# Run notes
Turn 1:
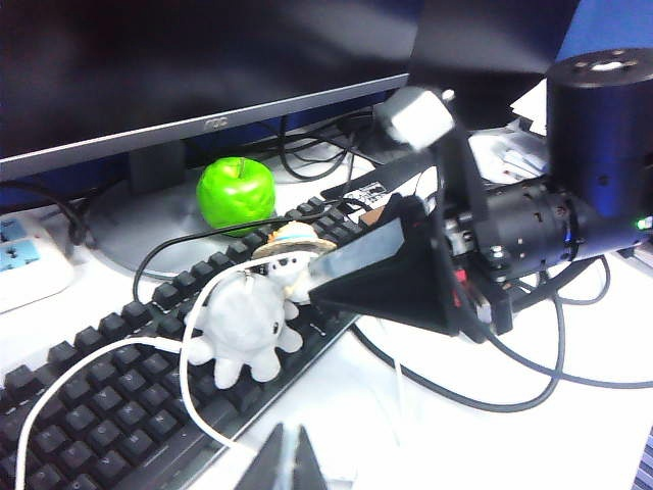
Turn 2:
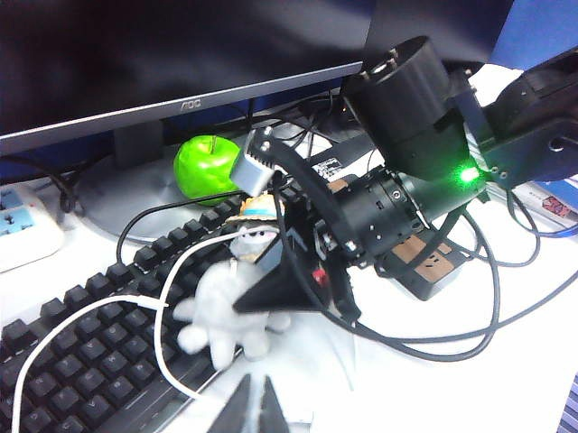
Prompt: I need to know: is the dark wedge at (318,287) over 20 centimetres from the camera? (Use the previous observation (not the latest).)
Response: yep

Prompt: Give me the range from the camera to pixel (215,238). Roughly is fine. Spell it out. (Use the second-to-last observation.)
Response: fifty centimetres

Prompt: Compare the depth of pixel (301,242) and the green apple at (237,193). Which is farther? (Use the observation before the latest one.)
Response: the green apple at (237,193)

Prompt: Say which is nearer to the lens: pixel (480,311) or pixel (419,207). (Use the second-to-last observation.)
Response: pixel (480,311)

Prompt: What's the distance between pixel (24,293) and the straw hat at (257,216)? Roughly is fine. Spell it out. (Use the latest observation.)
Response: twenty-three centimetres

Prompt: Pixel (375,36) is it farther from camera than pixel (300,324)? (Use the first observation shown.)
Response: yep

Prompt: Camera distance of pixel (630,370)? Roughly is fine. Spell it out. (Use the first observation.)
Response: forty-six centimetres

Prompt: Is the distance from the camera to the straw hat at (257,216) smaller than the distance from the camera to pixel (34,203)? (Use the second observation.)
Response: yep

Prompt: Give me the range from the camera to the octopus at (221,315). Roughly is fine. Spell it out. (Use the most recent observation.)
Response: thirty-two centimetres

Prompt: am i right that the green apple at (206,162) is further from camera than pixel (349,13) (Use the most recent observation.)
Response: nope

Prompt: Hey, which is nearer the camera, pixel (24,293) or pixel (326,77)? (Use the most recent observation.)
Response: pixel (24,293)

